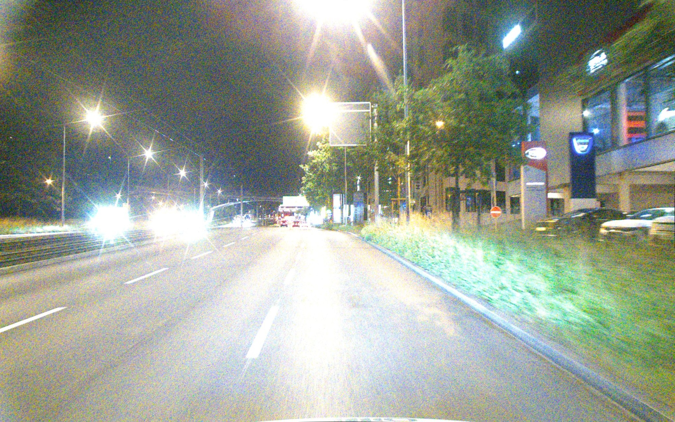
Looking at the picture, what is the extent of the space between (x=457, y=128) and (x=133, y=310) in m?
9.80

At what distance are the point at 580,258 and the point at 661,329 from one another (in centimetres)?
395

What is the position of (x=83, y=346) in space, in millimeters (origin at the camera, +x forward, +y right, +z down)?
(6286, -2879, 1465)

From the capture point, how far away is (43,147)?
6728cm

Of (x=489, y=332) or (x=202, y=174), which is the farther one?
(x=202, y=174)

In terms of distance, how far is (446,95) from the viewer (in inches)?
609

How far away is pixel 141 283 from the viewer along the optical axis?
11.6 meters

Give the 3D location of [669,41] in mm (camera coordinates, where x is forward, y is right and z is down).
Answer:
(6150, 3541, -1714)

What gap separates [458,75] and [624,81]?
8.48 meters

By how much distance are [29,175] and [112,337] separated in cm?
6693

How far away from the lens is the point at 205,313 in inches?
332

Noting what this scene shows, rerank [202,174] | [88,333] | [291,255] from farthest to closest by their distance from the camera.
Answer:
[202,174] > [291,255] > [88,333]

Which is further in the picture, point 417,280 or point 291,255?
point 291,255

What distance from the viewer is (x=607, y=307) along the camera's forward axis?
608 cm

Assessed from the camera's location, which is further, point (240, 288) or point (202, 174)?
point (202, 174)

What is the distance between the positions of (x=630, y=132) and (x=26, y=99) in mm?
64686

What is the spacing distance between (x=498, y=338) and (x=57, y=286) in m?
8.55

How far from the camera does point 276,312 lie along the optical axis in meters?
8.64

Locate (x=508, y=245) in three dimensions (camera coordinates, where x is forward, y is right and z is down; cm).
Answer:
(1087, 317, 70)

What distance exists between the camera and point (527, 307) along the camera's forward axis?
790 centimetres

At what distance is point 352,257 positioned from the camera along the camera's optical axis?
19.1 metres

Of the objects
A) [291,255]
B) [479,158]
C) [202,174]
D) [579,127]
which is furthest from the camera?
[202,174]

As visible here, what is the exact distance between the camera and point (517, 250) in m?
9.82
